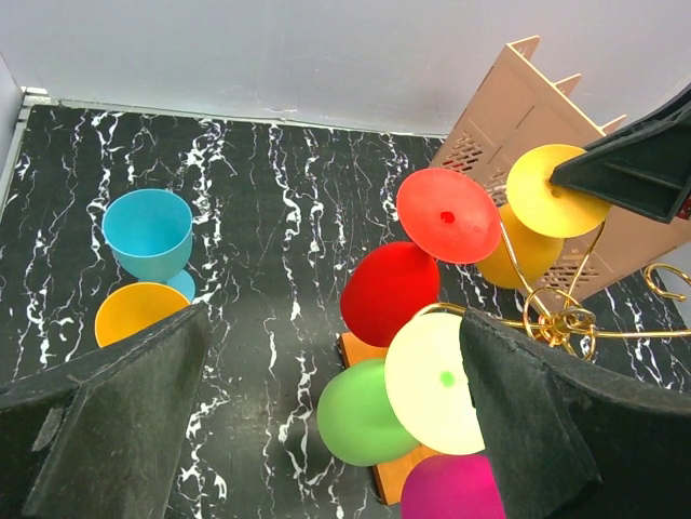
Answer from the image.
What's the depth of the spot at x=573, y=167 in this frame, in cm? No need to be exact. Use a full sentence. Looking through the camera, the spot at x=573, y=167 is about 30 cm away.
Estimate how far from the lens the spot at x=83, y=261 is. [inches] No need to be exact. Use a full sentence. Measured from the camera, the spot at x=83, y=261 is 22 in away.
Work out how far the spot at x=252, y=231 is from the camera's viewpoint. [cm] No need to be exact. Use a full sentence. The camera sees the spot at x=252, y=231 at a depth of 63 cm.
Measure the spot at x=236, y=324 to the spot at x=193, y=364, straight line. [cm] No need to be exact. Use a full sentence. Measured point to point, the spot at x=236, y=324 and the spot at x=193, y=364 are 44 cm apart.
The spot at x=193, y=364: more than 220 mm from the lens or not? nope
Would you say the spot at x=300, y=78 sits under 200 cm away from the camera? yep
